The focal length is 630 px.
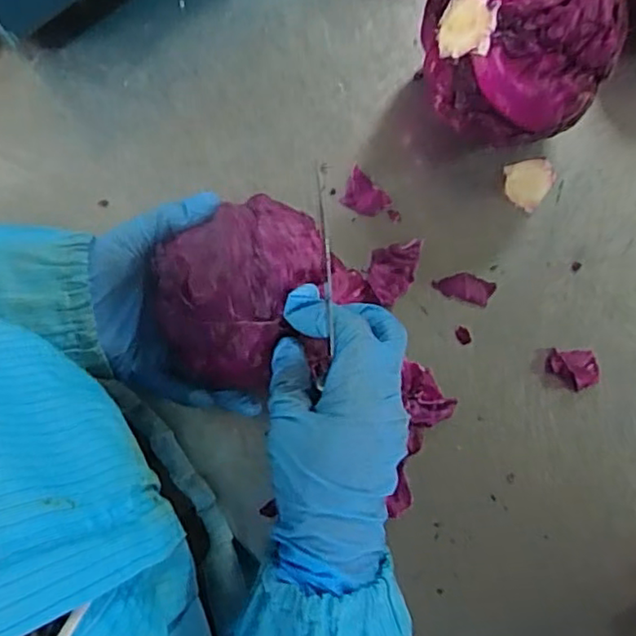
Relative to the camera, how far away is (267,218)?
1.154 ft

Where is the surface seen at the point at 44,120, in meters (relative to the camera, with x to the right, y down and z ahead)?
(-0.214, -0.155, 0.490)

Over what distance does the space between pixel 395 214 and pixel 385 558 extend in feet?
0.828

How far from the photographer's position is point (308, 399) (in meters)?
0.319

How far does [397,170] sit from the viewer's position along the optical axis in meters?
0.477

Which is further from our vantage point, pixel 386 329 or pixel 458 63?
pixel 458 63

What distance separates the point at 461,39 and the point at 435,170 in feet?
0.356

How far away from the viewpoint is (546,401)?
445mm

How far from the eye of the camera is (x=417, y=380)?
0.440 m

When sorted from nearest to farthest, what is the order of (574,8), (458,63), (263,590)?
(263,590) < (574,8) < (458,63)

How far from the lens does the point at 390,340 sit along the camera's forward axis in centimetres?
32.7

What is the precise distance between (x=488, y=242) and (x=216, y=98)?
23.7cm

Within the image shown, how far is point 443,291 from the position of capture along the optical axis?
46.2cm

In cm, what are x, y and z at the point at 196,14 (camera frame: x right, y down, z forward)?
(-9.8, -24.5, 50.5)

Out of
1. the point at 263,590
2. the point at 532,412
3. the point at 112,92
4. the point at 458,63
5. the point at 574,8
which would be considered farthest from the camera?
the point at 112,92

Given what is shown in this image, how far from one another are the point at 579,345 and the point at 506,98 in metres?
0.183

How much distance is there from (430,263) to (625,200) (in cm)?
15.6

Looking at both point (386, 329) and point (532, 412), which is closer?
point (386, 329)

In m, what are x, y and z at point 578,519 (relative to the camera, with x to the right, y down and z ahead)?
(0.179, 0.139, 0.430)

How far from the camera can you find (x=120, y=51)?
50.0cm

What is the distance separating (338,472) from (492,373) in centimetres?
19.8

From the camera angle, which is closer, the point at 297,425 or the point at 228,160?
the point at 297,425

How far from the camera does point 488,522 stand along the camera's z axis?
0.430m
